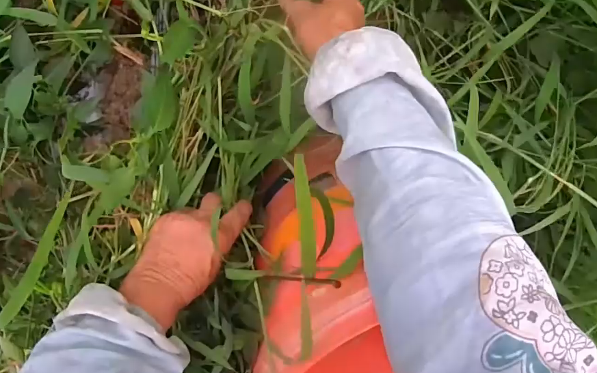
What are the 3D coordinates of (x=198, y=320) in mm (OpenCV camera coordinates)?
(-110, 150, 442)

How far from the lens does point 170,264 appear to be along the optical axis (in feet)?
1.23

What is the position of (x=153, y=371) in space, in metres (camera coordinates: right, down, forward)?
(-0.111, 0.144, 0.290)

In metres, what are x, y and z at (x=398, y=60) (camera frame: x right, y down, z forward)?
(0.069, -0.086, 0.273)

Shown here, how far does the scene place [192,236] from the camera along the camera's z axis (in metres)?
0.39

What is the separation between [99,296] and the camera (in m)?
0.30

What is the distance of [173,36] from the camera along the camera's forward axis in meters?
0.27

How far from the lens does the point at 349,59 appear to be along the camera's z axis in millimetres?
280

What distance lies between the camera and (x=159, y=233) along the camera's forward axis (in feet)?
1.27

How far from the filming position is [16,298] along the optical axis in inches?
8.72

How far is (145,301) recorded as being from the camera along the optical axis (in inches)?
13.63

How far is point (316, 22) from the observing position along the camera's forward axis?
32.5cm
